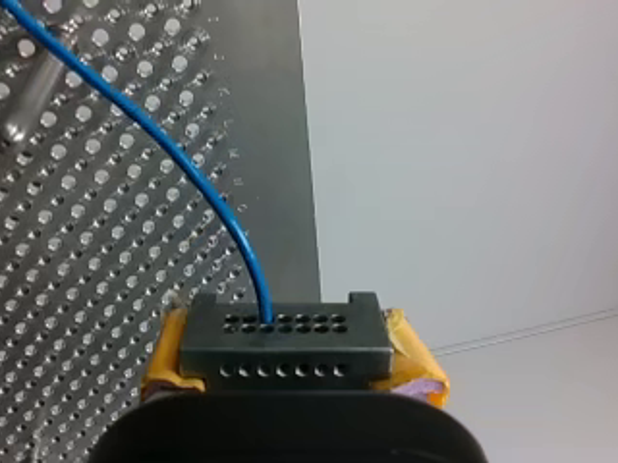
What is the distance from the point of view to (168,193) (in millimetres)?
374

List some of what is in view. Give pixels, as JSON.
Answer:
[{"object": "cable", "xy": [182, 157]}]

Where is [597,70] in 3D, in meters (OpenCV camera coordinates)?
(0.567, -0.317, 1.195)

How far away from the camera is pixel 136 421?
3.13 inches

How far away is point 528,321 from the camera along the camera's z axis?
4.845 feet

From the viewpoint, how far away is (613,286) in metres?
1.49

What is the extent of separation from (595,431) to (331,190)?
0.72 meters

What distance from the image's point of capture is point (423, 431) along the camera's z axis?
8.0 centimetres

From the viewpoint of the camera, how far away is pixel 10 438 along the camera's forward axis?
438 mm

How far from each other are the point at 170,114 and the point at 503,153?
39.51 inches

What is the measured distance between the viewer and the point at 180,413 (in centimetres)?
8.1

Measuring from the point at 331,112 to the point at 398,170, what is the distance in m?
0.20

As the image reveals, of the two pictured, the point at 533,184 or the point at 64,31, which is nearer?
the point at 64,31

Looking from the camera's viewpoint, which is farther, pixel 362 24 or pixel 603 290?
pixel 603 290

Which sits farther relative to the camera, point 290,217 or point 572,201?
point 572,201

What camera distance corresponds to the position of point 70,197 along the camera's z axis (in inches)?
14.02

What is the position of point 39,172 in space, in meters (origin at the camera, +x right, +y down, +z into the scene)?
(-0.163, -0.036, 0.344)

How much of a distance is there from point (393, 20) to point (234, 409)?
3.432 feet
